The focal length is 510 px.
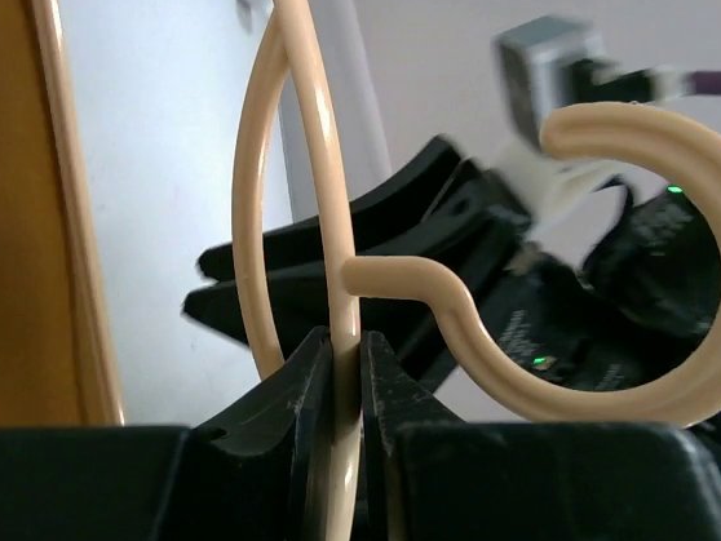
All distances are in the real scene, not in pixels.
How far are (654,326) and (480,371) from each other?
12.5 cm

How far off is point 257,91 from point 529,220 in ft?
0.34

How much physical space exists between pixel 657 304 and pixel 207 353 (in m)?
0.27

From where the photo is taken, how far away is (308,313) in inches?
7.73

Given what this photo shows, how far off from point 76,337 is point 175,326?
0.09m

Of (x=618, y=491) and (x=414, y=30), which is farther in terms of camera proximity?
(x=414, y=30)

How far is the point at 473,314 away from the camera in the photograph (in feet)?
0.40

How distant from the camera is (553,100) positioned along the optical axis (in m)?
0.17

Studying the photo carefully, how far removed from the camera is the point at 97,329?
22.1 centimetres

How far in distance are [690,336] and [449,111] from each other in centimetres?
41.2

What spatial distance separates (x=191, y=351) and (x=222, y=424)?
25.7 cm

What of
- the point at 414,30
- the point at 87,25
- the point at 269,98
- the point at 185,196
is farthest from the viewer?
the point at 414,30

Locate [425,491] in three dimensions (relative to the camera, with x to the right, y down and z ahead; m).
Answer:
(0.004, 0.014, 0.031)

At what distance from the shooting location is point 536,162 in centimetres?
17.7

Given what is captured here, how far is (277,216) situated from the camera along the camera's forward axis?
0.49 m

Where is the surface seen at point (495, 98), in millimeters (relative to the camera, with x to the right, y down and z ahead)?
(147, -186, 549)

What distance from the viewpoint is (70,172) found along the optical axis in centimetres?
21.1

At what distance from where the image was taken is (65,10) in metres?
0.23

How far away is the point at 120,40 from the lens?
0.894 ft

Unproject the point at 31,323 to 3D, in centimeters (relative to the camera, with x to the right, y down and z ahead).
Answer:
(-12.9, 2.1, 19.8)

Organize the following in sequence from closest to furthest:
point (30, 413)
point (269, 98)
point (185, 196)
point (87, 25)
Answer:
1. point (269, 98)
2. point (30, 413)
3. point (87, 25)
4. point (185, 196)

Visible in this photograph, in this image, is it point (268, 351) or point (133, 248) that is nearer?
point (268, 351)

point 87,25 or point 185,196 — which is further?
point 185,196
